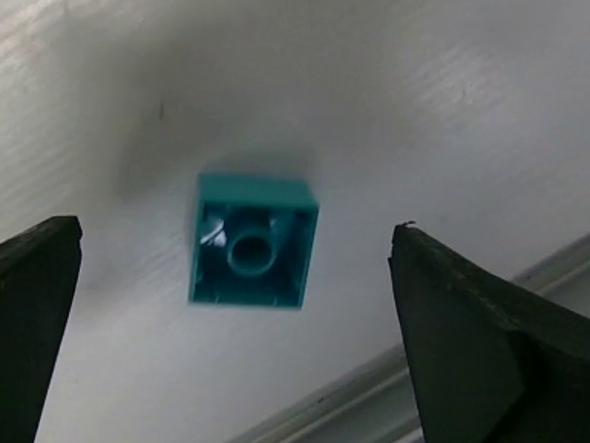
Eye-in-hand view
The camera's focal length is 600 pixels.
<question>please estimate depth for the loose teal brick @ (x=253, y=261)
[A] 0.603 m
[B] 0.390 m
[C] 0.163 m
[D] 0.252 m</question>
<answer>[C] 0.163 m</answer>
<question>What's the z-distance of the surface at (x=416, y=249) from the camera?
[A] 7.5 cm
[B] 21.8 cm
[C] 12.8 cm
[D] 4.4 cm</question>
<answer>[C] 12.8 cm</answer>
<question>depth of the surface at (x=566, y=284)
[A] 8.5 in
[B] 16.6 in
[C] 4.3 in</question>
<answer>[A] 8.5 in</answer>
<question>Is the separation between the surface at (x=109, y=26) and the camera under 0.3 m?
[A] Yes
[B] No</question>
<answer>[A] Yes</answer>
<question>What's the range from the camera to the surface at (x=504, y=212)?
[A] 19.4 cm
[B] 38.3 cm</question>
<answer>[A] 19.4 cm</answer>
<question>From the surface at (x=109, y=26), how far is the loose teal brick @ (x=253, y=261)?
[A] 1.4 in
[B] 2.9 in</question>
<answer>[B] 2.9 in</answer>
